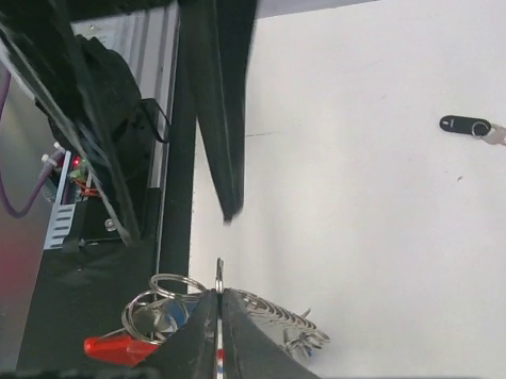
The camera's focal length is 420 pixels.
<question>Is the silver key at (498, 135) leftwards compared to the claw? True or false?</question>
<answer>False.</answer>
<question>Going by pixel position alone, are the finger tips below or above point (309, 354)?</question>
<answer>Above.</answer>
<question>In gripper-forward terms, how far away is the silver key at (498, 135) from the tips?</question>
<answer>Around 275 millimeters.</answer>
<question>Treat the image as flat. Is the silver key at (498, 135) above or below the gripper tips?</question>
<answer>Above.</answer>
